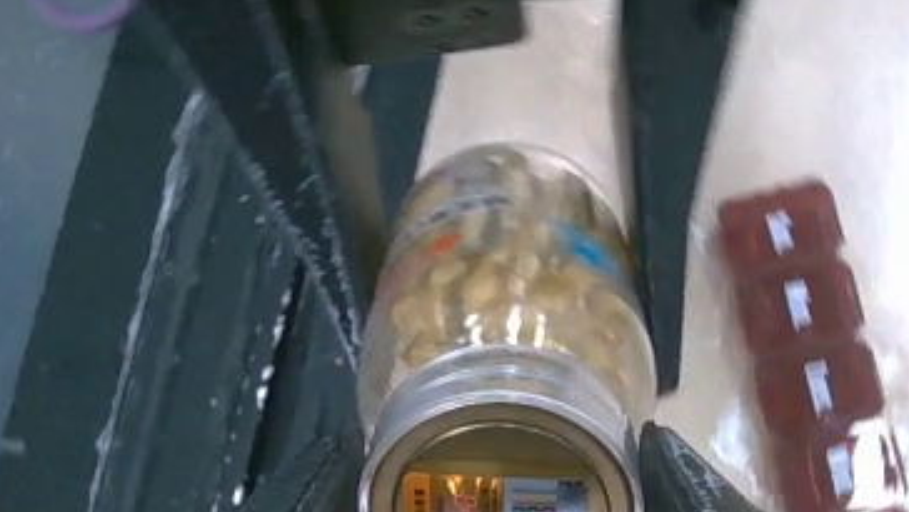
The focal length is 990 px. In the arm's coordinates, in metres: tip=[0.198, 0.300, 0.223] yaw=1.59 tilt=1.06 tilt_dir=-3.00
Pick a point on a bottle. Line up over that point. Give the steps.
Bottle: at (508, 365)
Spot straight below the gripper: (505, 447)
Gap right in the image ≈ 0.004 m
Gap up in the image ≈ 0.011 m
Image right, in the arm's axes = (cos(yaw), sin(yaw)) = (cos(1.59), sin(1.59)) = (-0.019, 1.000)
Image up, in the arm's axes = (-sin(yaw), cos(yaw)) = (-1.000, -0.019)
Move = gap right * image right + gap up * image up = 0.004 * (-0.019, 1.000) + 0.011 * (-1.000, -0.019) = (-0.011, 0.004) m
New position = tip + move = (0.198, 0.300) + (-0.011, 0.004) = (0.187, 0.304) m
Length of the move = sqrt((-0.011)^2 + 0.004^2) = 0.012 m
Lined up to begin with (within 0.02 m)? 0.012 < 0.02, so yes
